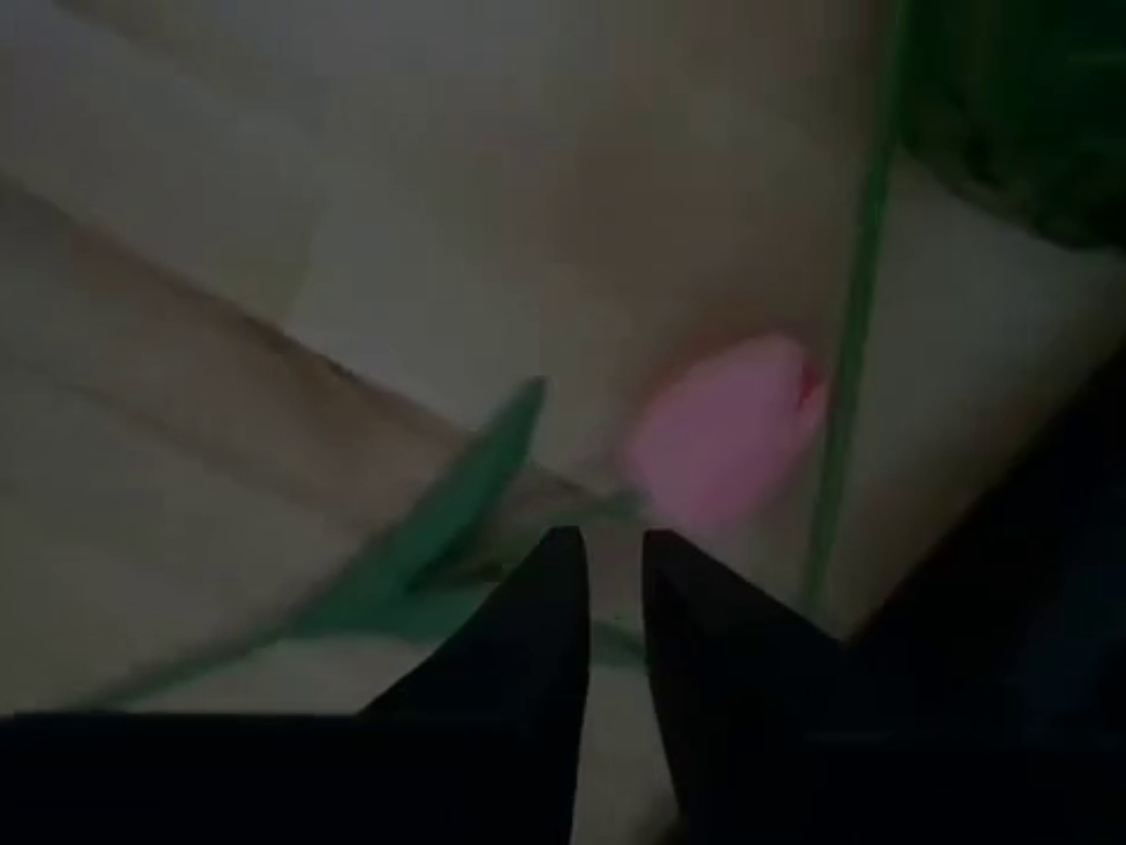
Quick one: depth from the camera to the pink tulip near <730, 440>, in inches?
Somewhere near 6.7 inches.

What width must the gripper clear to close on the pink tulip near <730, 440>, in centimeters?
It's about 3.5 centimeters across.

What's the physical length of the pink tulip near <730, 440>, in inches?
I make the pink tulip near <730, 440> about 2.0 inches.

